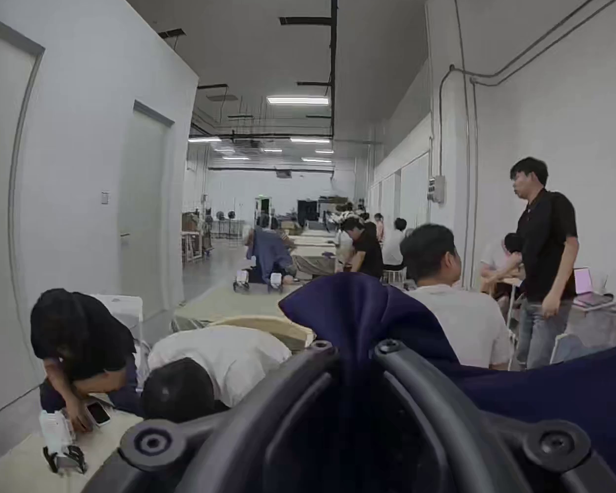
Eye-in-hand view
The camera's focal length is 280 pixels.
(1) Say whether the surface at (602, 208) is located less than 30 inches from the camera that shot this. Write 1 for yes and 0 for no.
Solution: 0
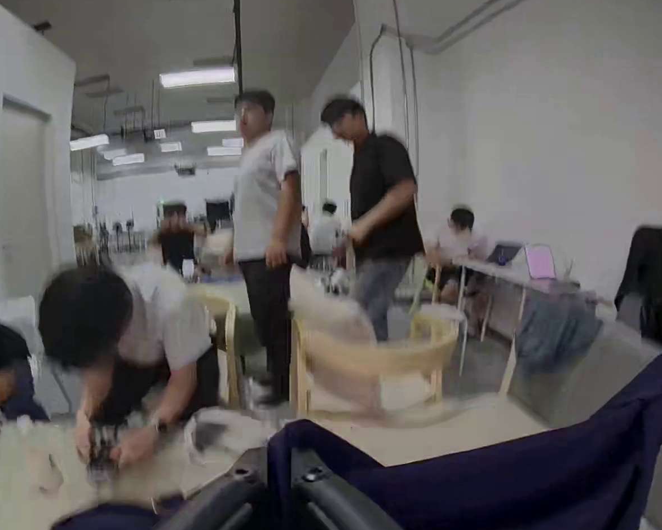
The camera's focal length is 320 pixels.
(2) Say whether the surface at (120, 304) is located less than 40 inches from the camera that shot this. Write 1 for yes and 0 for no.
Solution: 1
